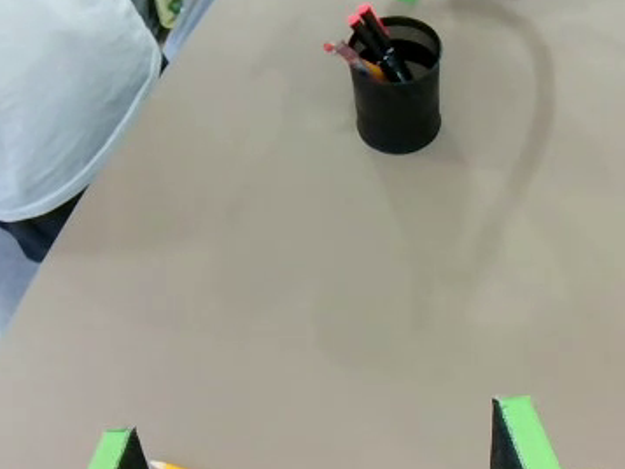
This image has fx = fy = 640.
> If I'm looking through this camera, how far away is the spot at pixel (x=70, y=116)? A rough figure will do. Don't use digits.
seventy-five centimetres
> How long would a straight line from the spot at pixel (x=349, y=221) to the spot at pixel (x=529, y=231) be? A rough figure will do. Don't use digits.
sixteen centimetres
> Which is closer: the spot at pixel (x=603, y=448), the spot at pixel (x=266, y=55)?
the spot at pixel (x=603, y=448)
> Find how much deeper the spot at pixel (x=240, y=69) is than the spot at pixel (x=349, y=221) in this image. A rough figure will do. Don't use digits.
eleven centimetres
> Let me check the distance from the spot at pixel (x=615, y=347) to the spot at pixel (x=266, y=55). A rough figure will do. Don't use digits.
forty-seven centimetres
